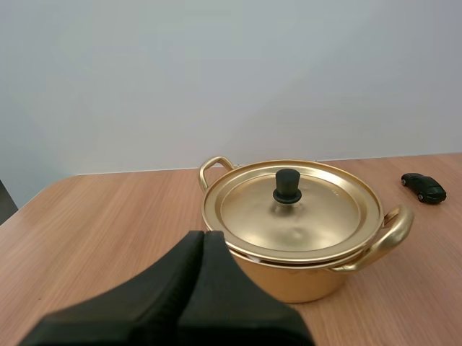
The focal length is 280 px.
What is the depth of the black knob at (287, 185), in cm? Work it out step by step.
Actual size ≈ 3.2 cm
Opposite edges: (287, 169), (287, 203)
Size in pixels = 203 - 169 = 34 px
Depth = focal length · actual size / size in pixels = 280 · 3.2 / 34 = 26.4 cm
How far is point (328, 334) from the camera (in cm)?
22.7
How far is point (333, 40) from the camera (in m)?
0.40
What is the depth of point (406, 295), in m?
0.25
